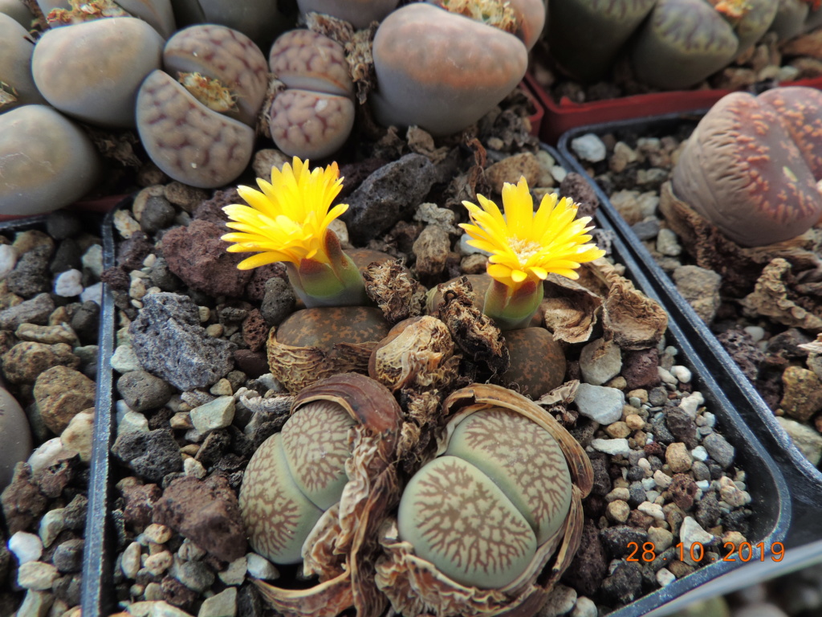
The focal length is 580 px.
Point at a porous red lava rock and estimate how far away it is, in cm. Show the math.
Location: (204, 515)
Opposite edges: (168, 486), (246, 547)
Span in pixels = √((246 - 168)² + (547 - 486)²) = 99 px
Physical span ≈ 1.4 cm
Distance = focal length × physical span / span in pixels = 580 × 1.4 / 99 = 8.2 cm
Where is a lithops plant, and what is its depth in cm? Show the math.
Location: (202, 105)
Opposite edges: (185, 182), (221, 26)
Span in pixels = √((221 - 185)² + (182 - 26)²) = 160 px
Physical span ≈ 3.3 cm
Distance = focal length × physical span / span in pixels = 580 × 3.3 / 160 = 12.0 cm
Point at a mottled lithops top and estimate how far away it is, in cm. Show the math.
Location: (487, 500)
Opposite edges: (437, 567), (543, 429)
Span in pixels = √((543 - 437)² + (567 - 429)²) = 174 px
Physical span ≈ 2.3 cm
Distance = focal length × physical span / span in pixels = 580 × 2.3 / 174 = 7.7 cm
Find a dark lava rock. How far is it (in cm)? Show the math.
Location: (178, 343)
Opposite edges: (142, 309), (217, 379)
Span in pixels = √((217 - 142)² + (379 - 309)²) = 103 px
Physical span ≈ 1.9 cm
Distance = focal length × physical span / span in pixels = 580 × 1.9 / 103 = 10.7 cm
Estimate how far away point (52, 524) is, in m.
0.094
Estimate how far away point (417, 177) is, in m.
0.120
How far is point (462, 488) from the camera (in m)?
0.077
